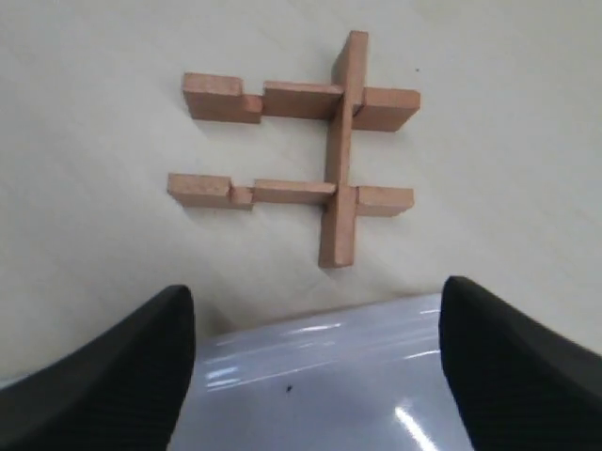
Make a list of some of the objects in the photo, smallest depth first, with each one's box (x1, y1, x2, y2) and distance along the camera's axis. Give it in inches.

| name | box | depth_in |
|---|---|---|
| brown wooden block | [167, 174, 231, 208] | 5.2 |
| brown wooden block | [319, 185, 357, 268] | 5.5 |
| brown wooden block | [356, 186, 414, 217] | 5.6 |
| brown wooden block | [253, 179, 336, 205] | 5.6 |
| brown wooden block | [230, 186, 254, 210] | 5.6 |
| brown wooden block | [182, 72, 262, 123] | 5.7 |
| brown wooden block | [332, 31, 369, 107] | 5.7 |
| brown wooden block | [325, 102, 353, 183] | 5.8 |
| brown wooden block | [353, 87, 420, 132] | 5.9 |
| brown wooden block | [262, 81, 343, 120] | 6.0 |

